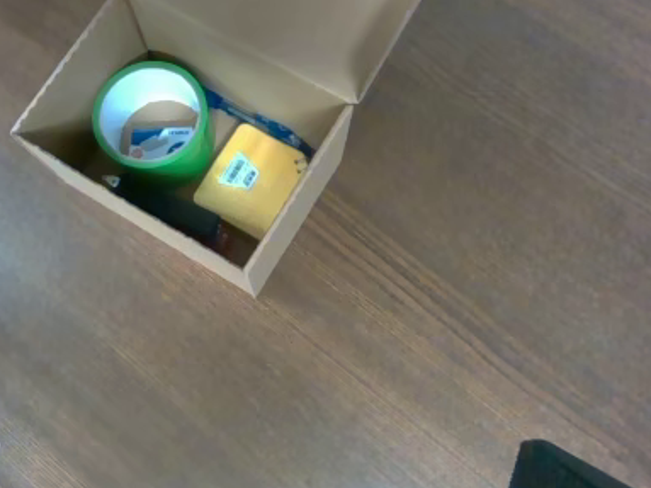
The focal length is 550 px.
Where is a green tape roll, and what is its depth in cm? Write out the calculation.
Pixel: (148, 82)
Edges: (92, 122), (209, 122)
Size in pixels = 209 - 92 = 117 px
Real size ≈ 9.1 cm
Distance = focal length × real size / size in pixels = 550 × 9.1 / 117 = 42.8 cm
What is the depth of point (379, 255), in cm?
44.2
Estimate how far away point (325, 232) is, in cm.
44.9
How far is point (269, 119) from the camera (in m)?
0.46
